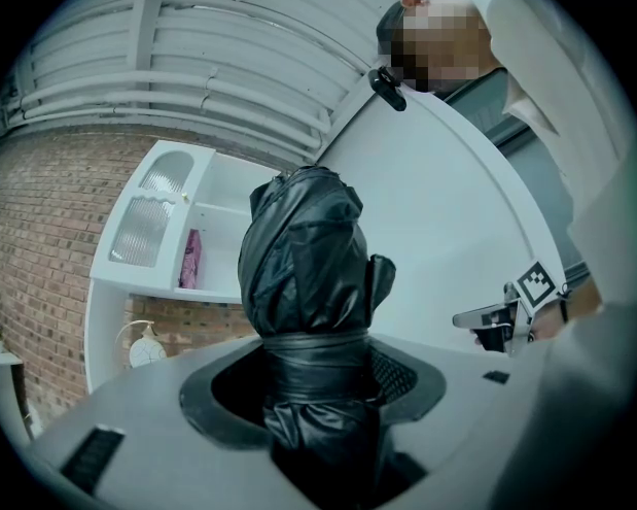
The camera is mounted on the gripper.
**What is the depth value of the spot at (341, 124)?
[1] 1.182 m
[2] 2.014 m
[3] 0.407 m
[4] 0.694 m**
[1] 1.182 m

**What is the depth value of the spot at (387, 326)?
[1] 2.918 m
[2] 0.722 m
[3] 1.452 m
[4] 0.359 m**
[2] 0.722 m

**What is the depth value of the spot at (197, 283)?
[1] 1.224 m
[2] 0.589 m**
[2] 0.589 m

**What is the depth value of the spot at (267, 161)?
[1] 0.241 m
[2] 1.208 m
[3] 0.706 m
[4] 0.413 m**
[2] 1.208 m

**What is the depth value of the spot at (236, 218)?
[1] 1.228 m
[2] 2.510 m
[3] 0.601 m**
[3] 0.601 m

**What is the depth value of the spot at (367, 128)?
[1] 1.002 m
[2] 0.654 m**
[1] 1.002 m

